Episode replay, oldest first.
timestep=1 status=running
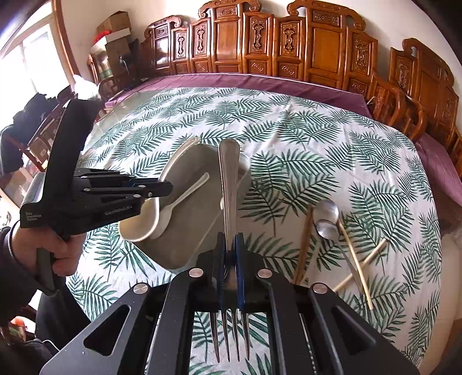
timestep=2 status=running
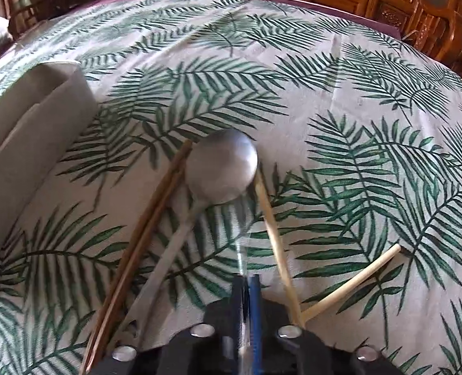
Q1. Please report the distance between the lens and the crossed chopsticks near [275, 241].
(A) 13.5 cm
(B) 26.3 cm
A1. A

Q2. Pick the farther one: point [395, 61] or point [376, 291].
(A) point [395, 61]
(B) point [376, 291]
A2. A

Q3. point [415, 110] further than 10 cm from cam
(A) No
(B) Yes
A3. B

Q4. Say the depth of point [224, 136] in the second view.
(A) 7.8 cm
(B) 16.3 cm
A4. B

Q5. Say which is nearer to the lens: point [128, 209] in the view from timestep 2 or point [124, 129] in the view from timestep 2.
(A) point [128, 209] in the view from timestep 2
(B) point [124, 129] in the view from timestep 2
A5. A

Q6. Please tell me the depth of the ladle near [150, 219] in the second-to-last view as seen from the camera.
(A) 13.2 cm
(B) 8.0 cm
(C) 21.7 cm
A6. C

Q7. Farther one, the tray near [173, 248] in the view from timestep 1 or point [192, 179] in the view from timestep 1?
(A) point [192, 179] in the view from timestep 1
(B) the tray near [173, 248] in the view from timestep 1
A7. A

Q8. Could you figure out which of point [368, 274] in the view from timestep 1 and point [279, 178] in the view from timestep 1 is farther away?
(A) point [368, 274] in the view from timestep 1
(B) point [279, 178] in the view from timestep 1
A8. B

